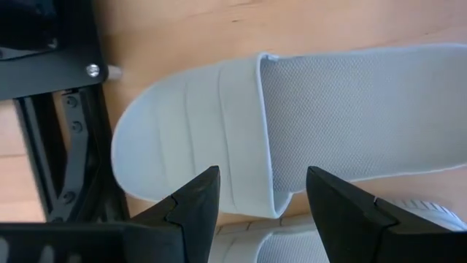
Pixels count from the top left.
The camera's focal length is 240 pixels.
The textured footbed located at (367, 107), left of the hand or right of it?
right

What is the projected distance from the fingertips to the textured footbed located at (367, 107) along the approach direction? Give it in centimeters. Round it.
approx. 7 centimeters

